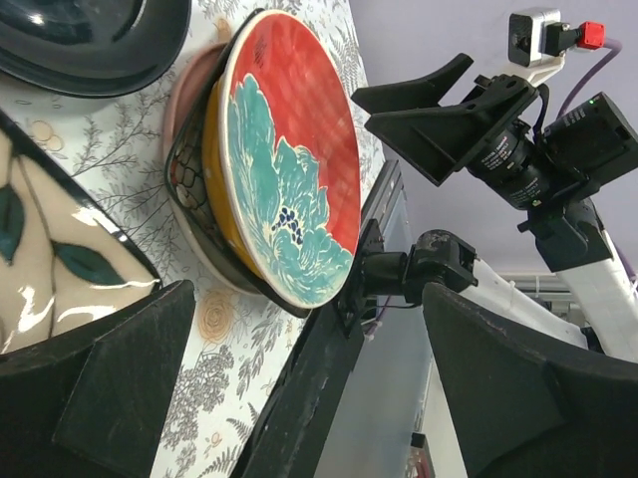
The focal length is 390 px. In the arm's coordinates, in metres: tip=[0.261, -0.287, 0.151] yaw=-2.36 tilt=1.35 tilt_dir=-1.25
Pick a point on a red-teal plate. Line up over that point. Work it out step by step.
Red-teal plate: at (289, 151)
Where the gripper would land: (89, 295)
Gap right in the picture ≈ 0.114 m
Gap up in the picture ≈ 0.115 m
Picture right, in the arm's axes = (cos(yaw), sin(yaw)) = (cos(-2.36), sin(-2.36)) = (-0.710, -0.704)
Picture up, in the arm's axes = (-sin(yaw), cos(yaw)) = (0.704, -0.710)
Move = gap right × picture right + gap up × picture up = 0.114 × (-0.710, -0.704) + 0.115 × (0.704, -0.710) = (0.000, -0.162) m
New position = tip + move = (0.261, -0.287) + (0.000, -0.162) = (0.261, -0.449) m
Distance to move = √(0.000² + (-0.162)²) = 0.162 m
Lined up before the move (within 0.02 m)? 0.162 ≥ 0.02, so no
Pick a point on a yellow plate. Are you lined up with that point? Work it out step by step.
Yellow plate: at (213, 174)
Where the gripper would land: (89, 295)
Gap right in the picture ≈ 0.038 m
Gap up in the picture ≈ 0.072 m
Picture right, in the arm's axes = (cos(yaw), sin(yaw)) = (cos(-2.36), sin(-2.36)) = (-0.710, -0.704)
Picture up, in the arm's axes = (-sin(yaw), cos(yaw)) = (0.704, -0.710)
Move = gap right × picture right + gap up × picture up = 0.038 × (-0.710, -0.704) + 0.072 × (0.704, -0.710) = (0.024, -0.078) m
New position = tip + move = (0.261, -0.287) + (0.024, -0.078) = (0.285, -0.365) m
Distance to move = √(0.024² + (-0.078)²) = 0.082 m
Lined up (within 0.02 m)? 0.082 ≥ 0.02, so no
